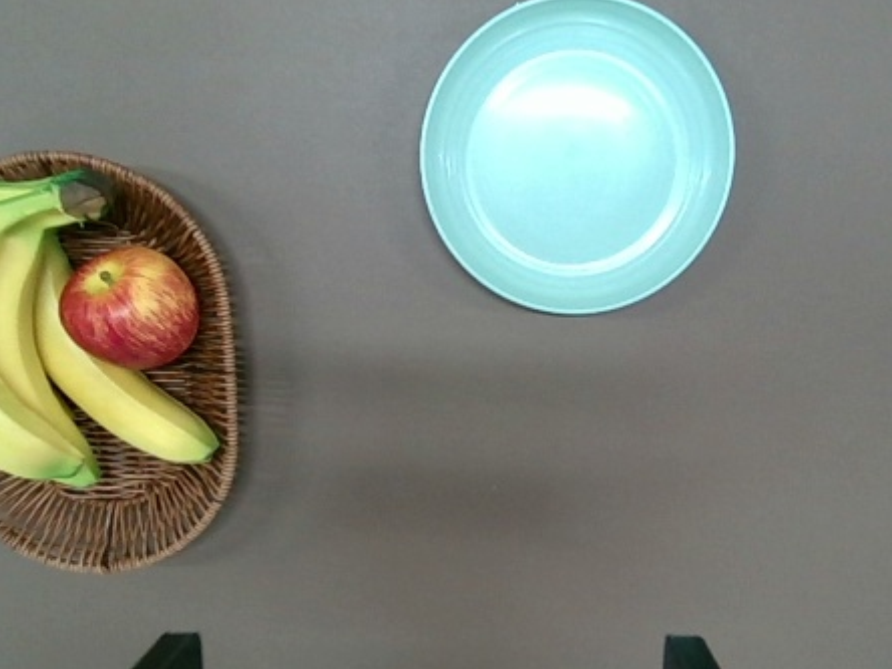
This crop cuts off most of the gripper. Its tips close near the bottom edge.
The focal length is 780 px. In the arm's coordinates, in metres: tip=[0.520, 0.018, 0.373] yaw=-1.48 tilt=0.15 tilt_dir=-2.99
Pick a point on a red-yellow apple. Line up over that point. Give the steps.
Red-yellow apple: pixel (127, 304)
Going straight down, the gripper lands at: (464, 322)
Error right in the picture ≈ -0.196 m
Error up in the picture ≈ 0.028 m
Picture right, in the arm's axes = (cos(yaw), sin(yaw)) = (cos(-1.48), sin(-1.48)) = (0.091, -0.996)
Picture up, in the arm's axes = (-sin(yaw), cos(yaw)) = (0.996, 0.091)
Move = error right · picture right + error up · picture up = -0.196 · (0.091, -0.996) + 0.028 · (0.996, 0.091) = (0.010, 0.198) m
Goal = tip + move = (0.520, 0.018) + (0.010, 0.198) = (0.530, 0.216) m
Distance to move = √(0.010² + 0.198²) = 0.198 m
Lined up before moving (within 0.02 m)? 0.198 ≥ 0.02, so no
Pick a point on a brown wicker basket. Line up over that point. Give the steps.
Brown wicker basket: pixel (149, 505)
Going straight down, the gripper lands at: (464, 322)
Error right in the picture ≈ -0.222 m
Error up in the picture ≈ -0.123 m
Picture right, in the arm's axes = (cos(yaw), sin(yaw)) = (cos(-1.48), sin(-1.48)) = (0.091, -0.996)
Picture up, in the arm's axes = (-sin(yaw), cos(yaw)) = (0.996, 0.091)
Move = error right · picture right + error up · picture up = -0.222 · (0.091, -0.996) + (-0.123) · (0.996, 0.091) = (-0.143, 0.210) m
Goal = tip + move = (0.520, 0.018) + (-0.143, 0.210) = (0.377, 0.228) m
Distance to move = √((-0.143)² + 0.210²) = 0.254 m
Lined up before moving (within 0.02 m)? 0.254 ≥ 0.02, so no
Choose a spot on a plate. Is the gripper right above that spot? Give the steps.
Plate: pixel (579, 147)
Going straight down, the gripper lands at: (464, 322)
Error right in the picture ≈ 0.078 m
Error up in the picture ≈ 0.114 m
Picture right, in the arm's axes = (cos(yaw), sin(yaw)) = (cos(-1.48), sin(-1.48)) = (0.091, -0.996)
Picture up, in the arm's axes = (-sin(yaw), cos(yaw)) = (0.996, 0.091)
Move = error right · picture right + error up · picture up = 0.078 · (0.091, -0.996) + 0.114 · (0.996, 0.091) = (0.121, -0.067) m
Goal = tip + move = (0.520, 0.018) + (0.121, -0.067) = (0.641, -0.049) m
Distance to move = √(0.121² + (-0.067)²) = 0.138 m
Lined up (within 0.02 m)? 0.138 ≥ 0.02, so no
